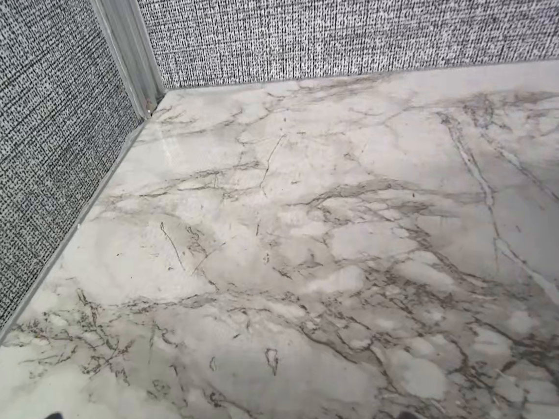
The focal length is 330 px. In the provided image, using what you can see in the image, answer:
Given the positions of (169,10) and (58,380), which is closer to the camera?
(58,380)

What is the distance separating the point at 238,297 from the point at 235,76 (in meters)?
0.36

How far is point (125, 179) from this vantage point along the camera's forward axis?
13.23 inches

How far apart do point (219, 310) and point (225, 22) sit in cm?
37.7

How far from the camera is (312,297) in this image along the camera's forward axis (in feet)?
0.74

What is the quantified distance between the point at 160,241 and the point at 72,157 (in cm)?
20.5

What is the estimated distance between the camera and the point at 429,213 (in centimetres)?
27.3

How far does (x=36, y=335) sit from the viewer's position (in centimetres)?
21.3

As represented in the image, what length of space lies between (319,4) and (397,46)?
0.11 meters

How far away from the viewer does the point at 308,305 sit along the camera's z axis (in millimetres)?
223

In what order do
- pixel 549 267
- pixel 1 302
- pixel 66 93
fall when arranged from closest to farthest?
pixel 549 267 → pixel 1 302 → pixel 66 93

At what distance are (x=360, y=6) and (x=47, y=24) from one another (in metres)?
0.36

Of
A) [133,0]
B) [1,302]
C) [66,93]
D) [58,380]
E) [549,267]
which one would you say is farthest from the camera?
[133,0]

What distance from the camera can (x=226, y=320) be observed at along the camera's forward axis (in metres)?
0.22

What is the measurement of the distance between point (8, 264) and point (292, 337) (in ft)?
0.96

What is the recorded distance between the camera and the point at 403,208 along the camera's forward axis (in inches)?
10.94

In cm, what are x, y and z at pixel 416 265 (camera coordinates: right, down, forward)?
(9.1, 3.8, 24.1)

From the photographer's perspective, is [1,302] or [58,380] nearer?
[58,380]

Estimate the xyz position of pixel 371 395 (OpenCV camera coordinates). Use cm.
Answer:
(5.0, 9.7, 18.3)

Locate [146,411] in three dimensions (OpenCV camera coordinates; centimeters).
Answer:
(-7.9, 11.3, 17.5)

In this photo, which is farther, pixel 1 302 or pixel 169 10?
pixel 169 10

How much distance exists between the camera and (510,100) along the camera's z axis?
0.36 meters

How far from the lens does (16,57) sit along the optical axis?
30.5cm
